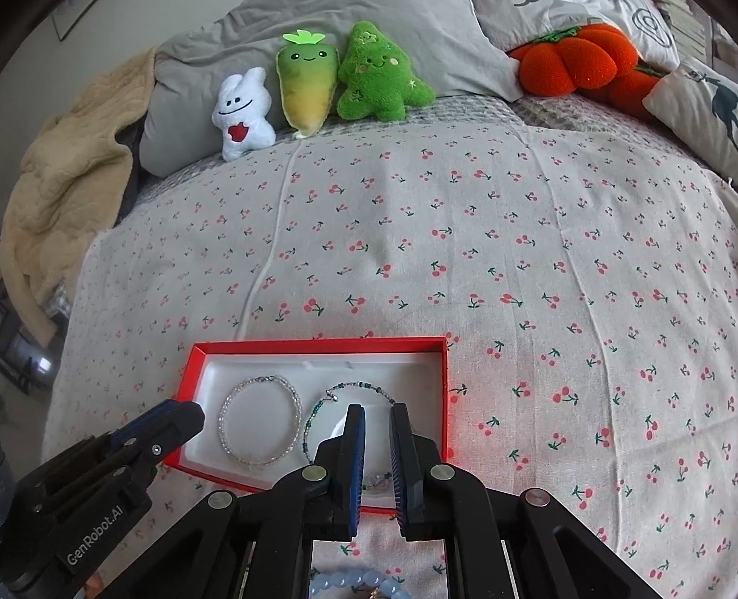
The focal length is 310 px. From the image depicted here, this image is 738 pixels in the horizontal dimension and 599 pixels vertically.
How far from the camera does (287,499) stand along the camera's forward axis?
6.1 centimetres

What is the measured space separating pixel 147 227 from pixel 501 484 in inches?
22.23

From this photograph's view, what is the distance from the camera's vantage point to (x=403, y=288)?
0.244 meters

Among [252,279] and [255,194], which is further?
[255,194]

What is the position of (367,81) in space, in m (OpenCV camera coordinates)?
(-0.006, -0.359, 0.412)

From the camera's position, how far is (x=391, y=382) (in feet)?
0.548

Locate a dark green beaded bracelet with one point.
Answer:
[317,409]

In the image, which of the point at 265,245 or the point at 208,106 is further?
the point at 208,106

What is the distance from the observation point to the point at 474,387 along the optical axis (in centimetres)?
19.1

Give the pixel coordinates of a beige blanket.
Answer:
(52, 184)

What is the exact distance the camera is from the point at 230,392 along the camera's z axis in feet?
0.629

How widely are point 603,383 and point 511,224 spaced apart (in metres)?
0.168

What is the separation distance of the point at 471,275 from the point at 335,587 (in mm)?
253

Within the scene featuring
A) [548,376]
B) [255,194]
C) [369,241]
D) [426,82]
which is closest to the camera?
[548,376]

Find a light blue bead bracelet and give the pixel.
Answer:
(363, 579)

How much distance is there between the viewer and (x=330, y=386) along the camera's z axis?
0.177 m

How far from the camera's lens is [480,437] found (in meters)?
0.170

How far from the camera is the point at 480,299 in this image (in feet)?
0.741

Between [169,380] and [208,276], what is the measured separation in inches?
5.08

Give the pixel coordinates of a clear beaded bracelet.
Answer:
(232, 399)

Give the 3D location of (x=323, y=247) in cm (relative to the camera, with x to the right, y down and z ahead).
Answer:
(-4.5, -5.1, 29.8)
